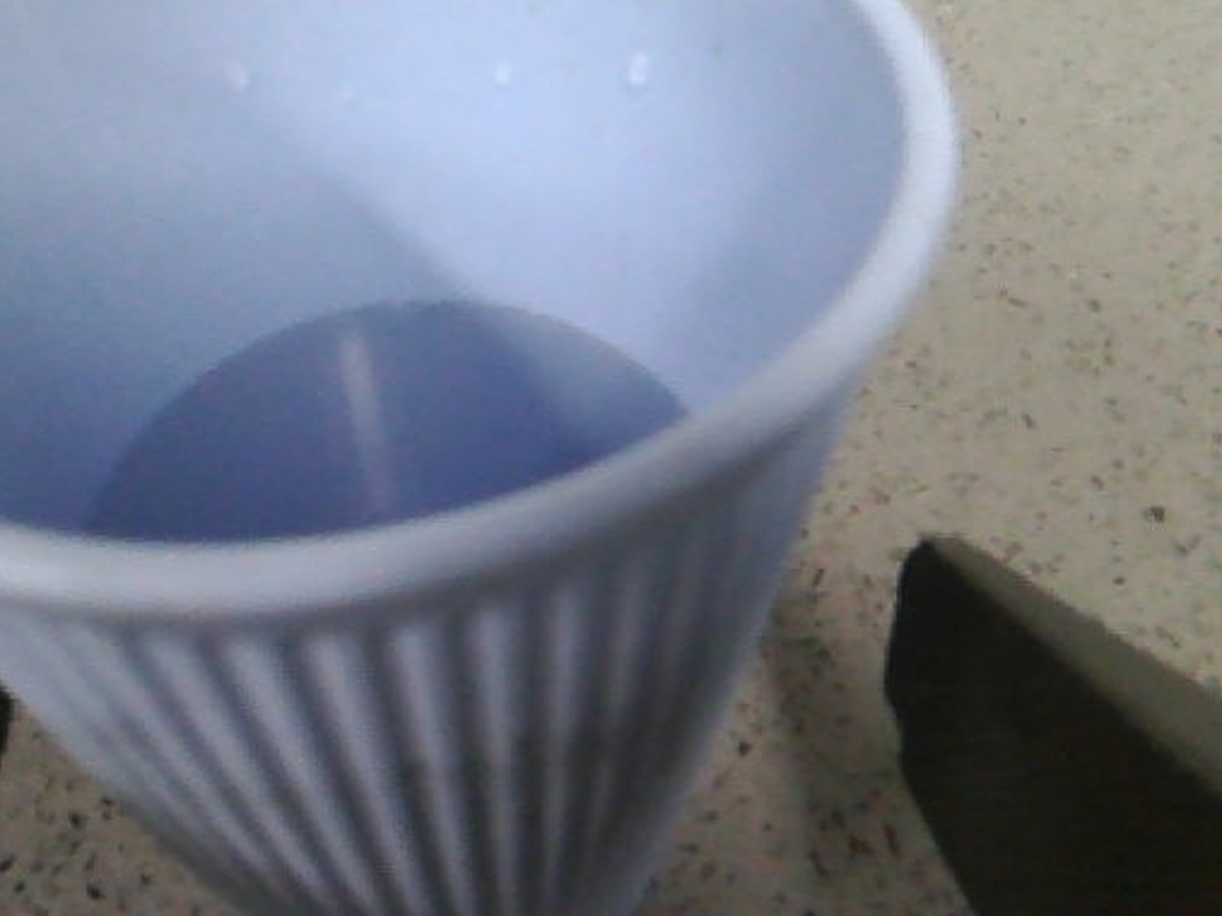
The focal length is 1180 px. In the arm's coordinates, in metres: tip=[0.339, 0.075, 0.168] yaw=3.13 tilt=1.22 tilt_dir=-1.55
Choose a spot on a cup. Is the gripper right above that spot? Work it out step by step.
Cup: at (225, 102)
Where the gripper would land: (510, 853)
Gap right in the picture ≈ -0.017 m
Gap up in the picture ≈ 0.031 m
Picture right, in the arm's axes = (cos(yaw), sin(yaw)) = (cos(3.13), sin(3.13)) = (-1.000, 0.012)
Picture up, in the arm's axes = (-sin(yaw), cos(yaw)) = (-0.012, -1.000)
Move = gap right × picture right + gap up × picture up = -0.017 × (-1.000, 0.012) + 0.031 × (-0.012, -1.000) = (0.017, -0.031) m
Target = tip + move = (0.339, 0.075) + (0.017, -0.031) = (0.356, 0.044) m
Distance to move = √(0.017² + (-0.031)²) = 0.035 m
Lined up (within 0.02 m)? 0.035 ≥ 0.02, so no
